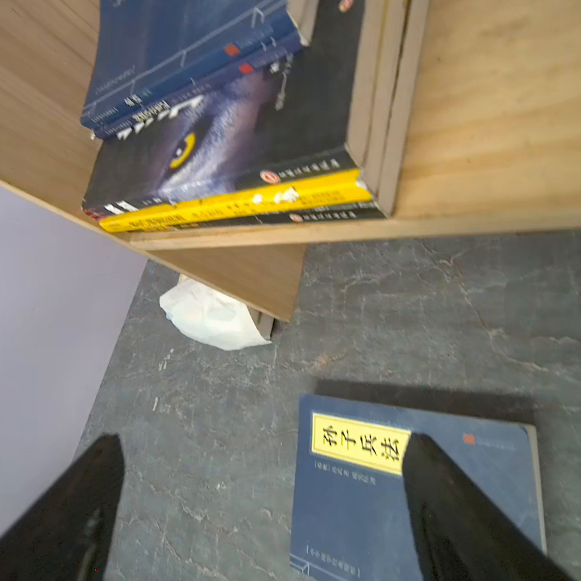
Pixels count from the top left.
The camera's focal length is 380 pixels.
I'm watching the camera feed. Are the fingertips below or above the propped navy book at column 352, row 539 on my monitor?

Above.

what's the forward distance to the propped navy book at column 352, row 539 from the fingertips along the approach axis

Approximately 10.7 centimetres.

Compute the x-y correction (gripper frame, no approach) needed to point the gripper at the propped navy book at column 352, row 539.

7.4 centimetres right, 24.8 centimetres down.

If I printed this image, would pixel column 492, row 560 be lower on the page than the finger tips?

Yes.

